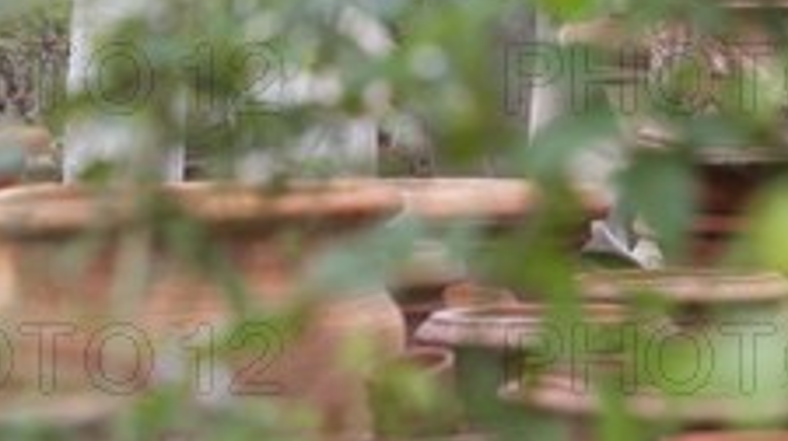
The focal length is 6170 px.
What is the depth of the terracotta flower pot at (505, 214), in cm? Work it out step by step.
Endpoints: (401, 210), (606, 210)
True span ≈ 14.2 cm
Span in pixels = 606 - 401 = 205 px
Distance = focal length * true span / span in pixels = 6170 * 14.2 / 205 = 427.4 cm
